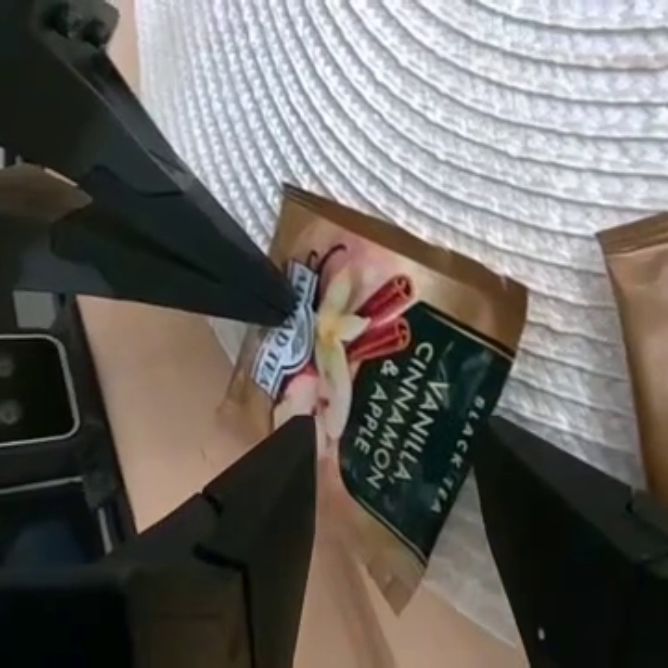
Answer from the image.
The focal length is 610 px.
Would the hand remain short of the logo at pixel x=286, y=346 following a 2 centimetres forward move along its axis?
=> Yes.
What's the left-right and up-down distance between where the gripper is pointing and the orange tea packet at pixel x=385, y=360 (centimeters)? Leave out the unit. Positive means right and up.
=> (-0.4, 1.1)
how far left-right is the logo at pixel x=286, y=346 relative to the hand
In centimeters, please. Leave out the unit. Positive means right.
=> -2.4
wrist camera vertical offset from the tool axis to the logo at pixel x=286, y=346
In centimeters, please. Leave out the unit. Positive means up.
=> 0.6
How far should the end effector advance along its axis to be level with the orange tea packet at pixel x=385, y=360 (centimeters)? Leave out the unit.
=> 1.0
